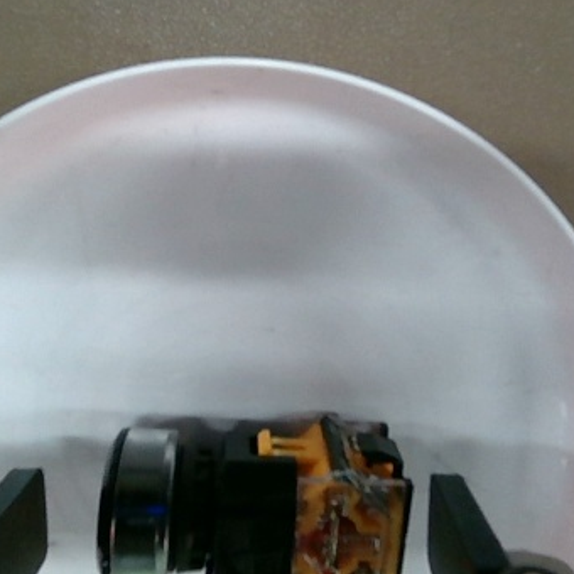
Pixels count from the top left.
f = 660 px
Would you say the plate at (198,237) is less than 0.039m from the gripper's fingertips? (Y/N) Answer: N
